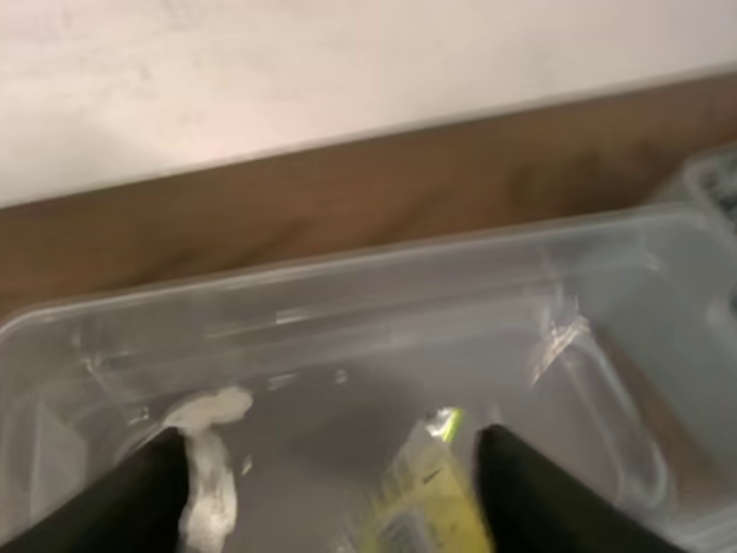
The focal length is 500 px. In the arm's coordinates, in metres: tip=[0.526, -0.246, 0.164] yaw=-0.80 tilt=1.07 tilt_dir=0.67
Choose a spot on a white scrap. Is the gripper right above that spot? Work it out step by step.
White scrap: pixel (211, 460)
Going straight down, the gripper lands at: (261, 551)
Gap right in the picture ≈ -0.027 m
Gap up in the picture ≈ 0.039 m
Picture right, in the arm's axes = (cos(yaw), sin(yaw)) = (cos(-0.80), sin(-0.80)) = (0.697, -0.717)
Picture up, in the arm's axes = (-sin(yaw), cos(yaw)) = (0.717, 0.697)
Move = gap right × picture right + gap up × picture up = -0.027 × (0.697, -0.717) + 0.039 × (0.717, 0.697) = (0.009, 0.047) m
Target = tip + move = (0.526, -0.246) + (0.009, 0.047) = (0.535, -0.199) m
Distance to move = √(0.009² + 0.047²) = 0.048 m
Lined up (within 0.02 m)? 0.048 ≥ 0.02, so no
